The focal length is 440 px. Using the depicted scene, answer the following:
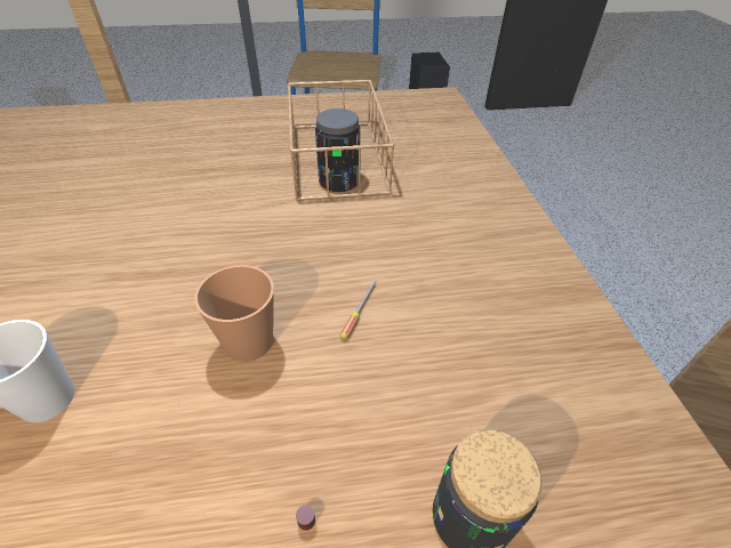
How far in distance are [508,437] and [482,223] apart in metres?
0.456

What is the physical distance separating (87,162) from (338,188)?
50.8cm

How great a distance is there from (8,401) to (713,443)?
1548mm

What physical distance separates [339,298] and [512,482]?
34.8cm

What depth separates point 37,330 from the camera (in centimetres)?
47.5

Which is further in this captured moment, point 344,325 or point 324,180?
point 324,180

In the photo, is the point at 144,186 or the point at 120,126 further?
the point at 120,126

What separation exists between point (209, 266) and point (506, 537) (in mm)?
521

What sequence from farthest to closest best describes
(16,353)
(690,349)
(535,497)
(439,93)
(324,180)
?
(690,349), (439,93), (324,180), (16,353), (535,497)

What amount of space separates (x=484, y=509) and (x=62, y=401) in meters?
0.459

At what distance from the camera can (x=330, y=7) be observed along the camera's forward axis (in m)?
2.208

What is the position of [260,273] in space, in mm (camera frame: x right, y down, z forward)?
(-125, -1, 532)

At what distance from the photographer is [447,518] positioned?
1.239 feet

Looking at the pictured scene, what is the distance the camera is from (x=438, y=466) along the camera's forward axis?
464 millimetres

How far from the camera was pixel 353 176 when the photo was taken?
79.7 centimetres

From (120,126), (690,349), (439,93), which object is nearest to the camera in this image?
(120,126)

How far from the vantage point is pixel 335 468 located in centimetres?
46.1

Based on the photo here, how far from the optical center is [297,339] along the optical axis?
577mm

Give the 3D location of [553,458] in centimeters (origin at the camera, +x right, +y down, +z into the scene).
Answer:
(20.0, 19.6, 47.2)

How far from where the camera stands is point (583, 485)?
452mm

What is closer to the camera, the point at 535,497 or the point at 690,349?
the point at 535,497

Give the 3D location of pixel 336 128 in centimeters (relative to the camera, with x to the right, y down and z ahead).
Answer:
(-4.7, -23.7, 72.4)

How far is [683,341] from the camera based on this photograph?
5.273 ft
